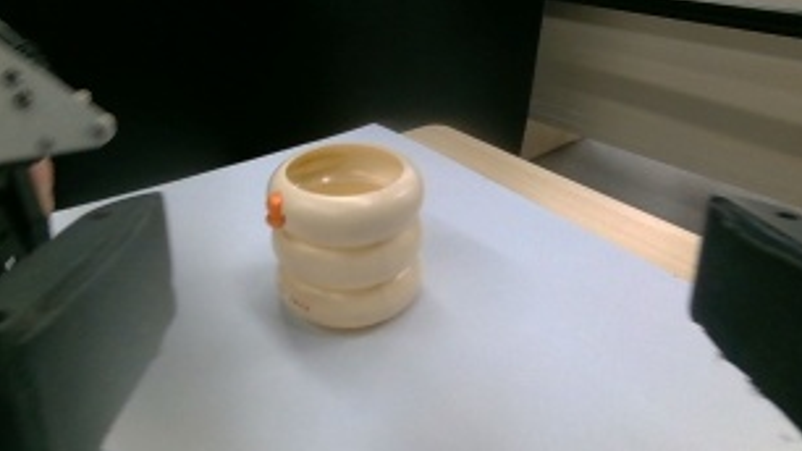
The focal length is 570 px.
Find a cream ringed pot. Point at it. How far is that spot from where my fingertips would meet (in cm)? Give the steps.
Where the fingertips would meet: pixel (426, 209), depth ≈ 11.2 cm
Cream ringed pot: pixel (347, 229), depth ≈ 33.5 cm
Ahead = object depth - fingertip depth = 33.5 - 11.2 = 22.3 cm
Right of the fingertips ≈ -2.9 cm
Down from the fingertips ≈ 2.5 cm
Straight-line distance = √(ahead² + right² + down²) = √(22.3² + (-2.9)² + 2.5²) = 22.6 cm
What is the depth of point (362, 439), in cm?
30.1
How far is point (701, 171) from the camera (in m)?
1.448
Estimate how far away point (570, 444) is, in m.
0.294
